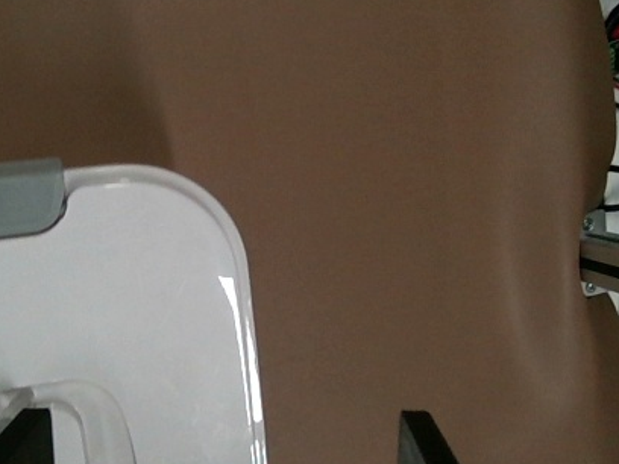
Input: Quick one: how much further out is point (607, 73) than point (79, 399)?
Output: 0.256 metres
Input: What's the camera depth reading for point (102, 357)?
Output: 0.288 metres
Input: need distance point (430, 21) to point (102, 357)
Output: 0.365 metres
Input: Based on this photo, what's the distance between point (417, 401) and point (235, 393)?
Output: 0.267 metres
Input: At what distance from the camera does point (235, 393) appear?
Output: 0.315 metres
